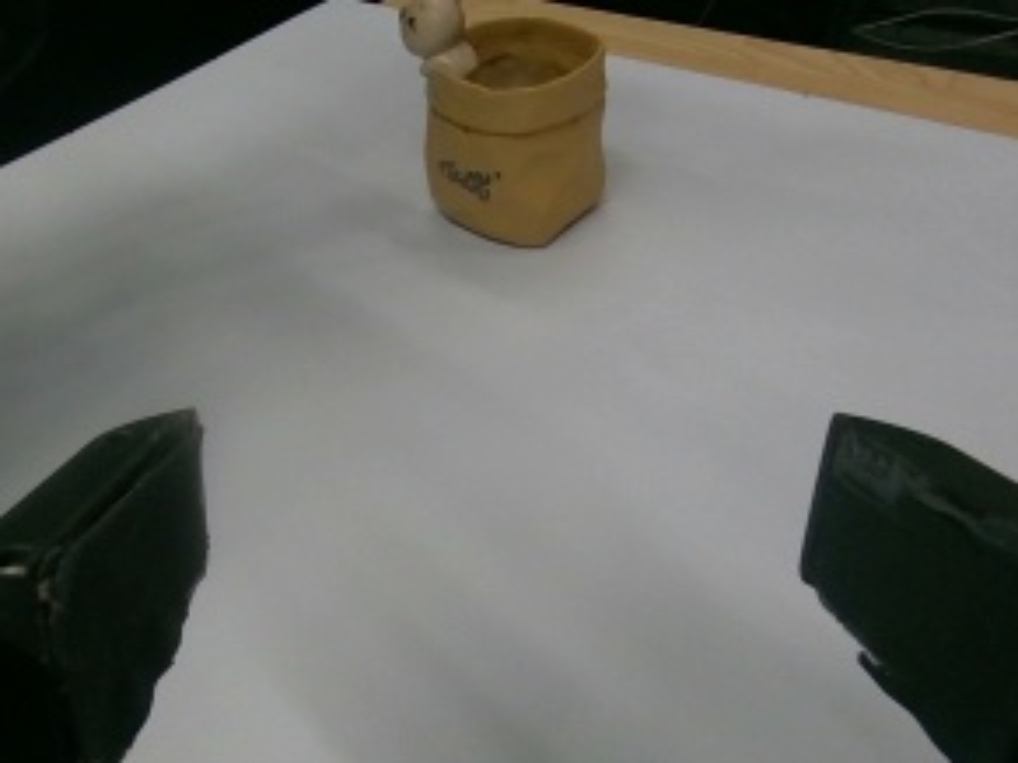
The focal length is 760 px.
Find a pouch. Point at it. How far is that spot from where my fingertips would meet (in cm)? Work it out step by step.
Where the fingertips would meet: at (489, 463), depth ≈ 11.2 cm
Pouch: at (512, 148), depth ≈ 31.6 cm
Forward = object depth − fingertip depth = 31.6 − 11.2 = 20.4 cm
Right of the fingertips ≈ 2.6 cm
Down from the fingertips ≈ -11.9 cm
Distance = √(forward² + right² + down²) = √(20.4² + 2.6² + (-11.9)²) = 23.8 cm
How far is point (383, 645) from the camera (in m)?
0.232
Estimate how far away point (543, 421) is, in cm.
28.0
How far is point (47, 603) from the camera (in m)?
0.062
